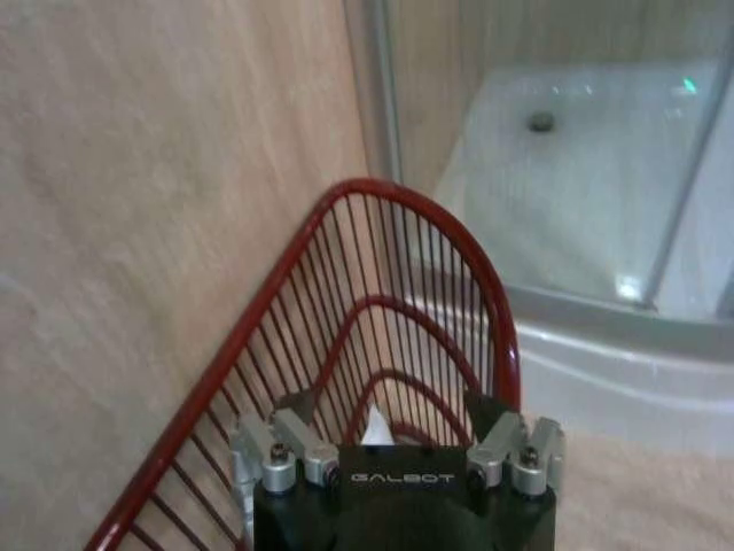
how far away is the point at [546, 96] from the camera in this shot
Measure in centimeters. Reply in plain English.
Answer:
In camera coordinates, the point at [546, 96] has a depth of 42.8 centimeters.
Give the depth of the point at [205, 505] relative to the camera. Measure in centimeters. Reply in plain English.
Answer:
In this image, the depth of the point at [205, 505] is roughly 31.5 centimeters.
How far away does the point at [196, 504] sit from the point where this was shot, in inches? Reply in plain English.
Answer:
Seen from the camera, the point at [196, 504] lies at a depth of 12.2 inches.
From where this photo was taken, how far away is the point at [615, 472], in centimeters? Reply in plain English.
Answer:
The camera sees the point at [615, 472] at a depth of 57.5 centimeters.
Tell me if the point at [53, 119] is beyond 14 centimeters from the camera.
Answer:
yes
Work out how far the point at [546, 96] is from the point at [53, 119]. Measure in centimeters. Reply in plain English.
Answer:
Straight-line distance, the point at [546, 96] to the point at [53, 119]: 44.7 centimeters.
